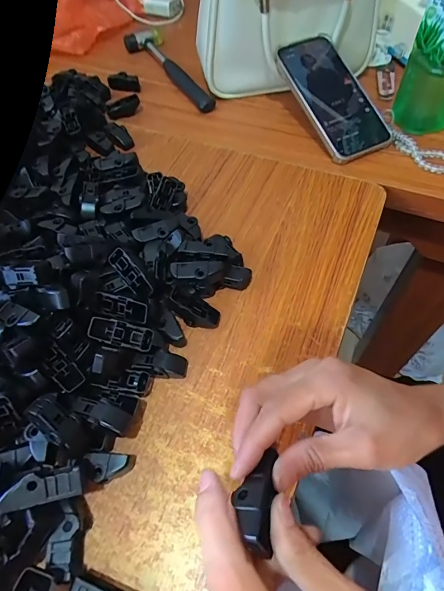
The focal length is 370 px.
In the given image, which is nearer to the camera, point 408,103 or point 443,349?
point 408,103

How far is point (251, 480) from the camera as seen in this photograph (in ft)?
0.66

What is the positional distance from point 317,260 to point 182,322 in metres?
0.14

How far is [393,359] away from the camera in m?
0.74

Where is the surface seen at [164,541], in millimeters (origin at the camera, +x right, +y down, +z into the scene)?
(-38, 162, 245)

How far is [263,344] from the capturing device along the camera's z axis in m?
0.32

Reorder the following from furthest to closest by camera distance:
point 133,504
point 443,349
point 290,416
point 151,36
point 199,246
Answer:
point 443,349 > point 151,36 > point 199,246 > point 133,504 > point 290,416

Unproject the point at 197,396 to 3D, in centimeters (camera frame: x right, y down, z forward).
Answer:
(-2.0, 8.0, 29.6)

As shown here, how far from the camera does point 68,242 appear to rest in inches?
12.32

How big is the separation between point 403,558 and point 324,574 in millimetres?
165

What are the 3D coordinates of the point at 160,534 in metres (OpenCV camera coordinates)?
(-0.041, 0.159, 0.248)

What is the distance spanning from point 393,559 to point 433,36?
0.48 m

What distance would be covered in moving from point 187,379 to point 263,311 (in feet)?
0.29

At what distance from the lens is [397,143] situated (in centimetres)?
44.3

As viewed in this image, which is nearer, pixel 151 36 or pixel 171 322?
pixel 171 322

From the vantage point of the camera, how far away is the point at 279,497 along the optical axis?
195 mm

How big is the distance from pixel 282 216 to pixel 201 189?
0.322 feet

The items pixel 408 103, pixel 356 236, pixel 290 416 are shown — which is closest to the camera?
pixel 290 416

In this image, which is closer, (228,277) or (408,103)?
(228,277)

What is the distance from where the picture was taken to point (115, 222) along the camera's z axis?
0.36 m

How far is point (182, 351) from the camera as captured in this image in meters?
0.32

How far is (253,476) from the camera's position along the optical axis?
0.20 m

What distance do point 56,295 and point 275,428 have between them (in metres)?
0.18
